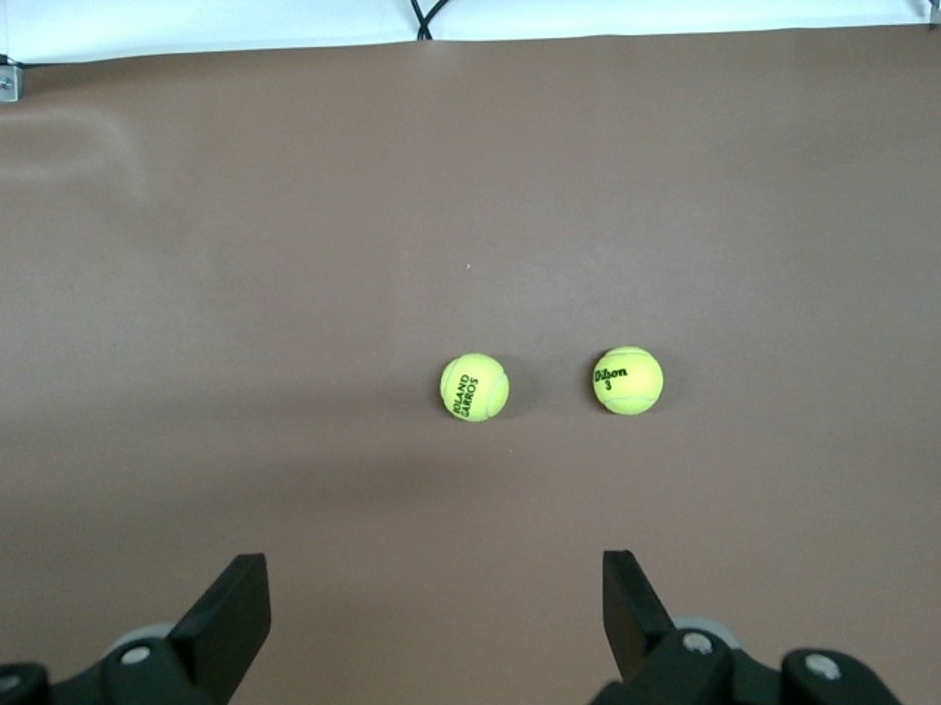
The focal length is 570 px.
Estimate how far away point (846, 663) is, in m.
0.094
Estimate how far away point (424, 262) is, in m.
0.604
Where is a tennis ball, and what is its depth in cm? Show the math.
Pixel: (475, 385)
Edges: (440, 387), (507, 387)
Size in pixels = 507 - 440 = 67 px
True size ≈ 6.6 cm
Distance from the camera = focal length × true size / size in pixels = 570 × 6.6 / 67 = 56.1 cm
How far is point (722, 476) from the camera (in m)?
0.596
